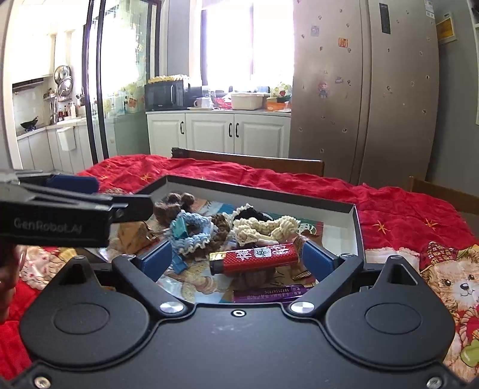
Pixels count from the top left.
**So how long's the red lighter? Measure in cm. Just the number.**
7.9

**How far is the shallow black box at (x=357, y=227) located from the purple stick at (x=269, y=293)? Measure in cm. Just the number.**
14.1

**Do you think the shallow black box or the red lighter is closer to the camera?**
red lighter

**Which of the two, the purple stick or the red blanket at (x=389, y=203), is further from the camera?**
red blanket

